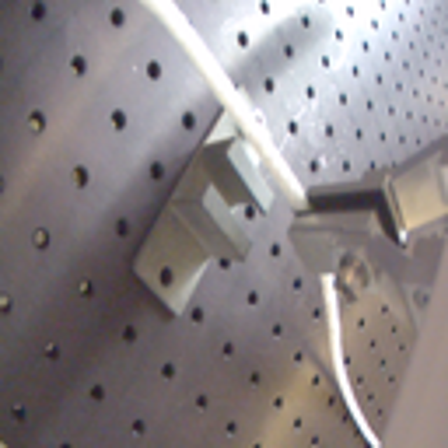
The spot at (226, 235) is three centimetres above the tabletop.
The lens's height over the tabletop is fifteen centimetres.
